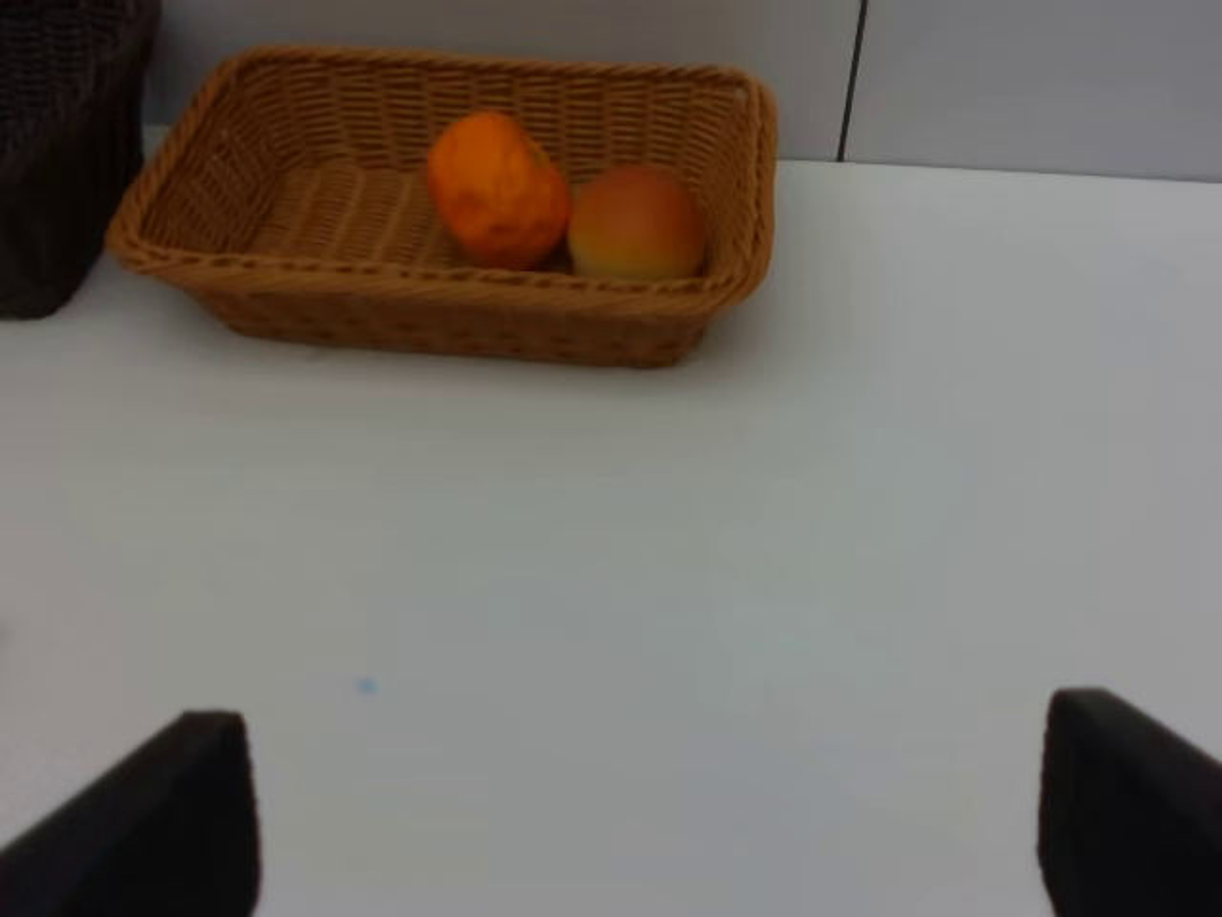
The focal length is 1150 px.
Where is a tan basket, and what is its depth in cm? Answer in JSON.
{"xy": [440, 316], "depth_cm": 48.1}
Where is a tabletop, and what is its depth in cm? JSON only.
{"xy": [802, 497], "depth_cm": 44.7}
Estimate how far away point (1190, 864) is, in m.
0.096
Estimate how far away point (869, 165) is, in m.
0.608
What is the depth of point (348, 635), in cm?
40.8
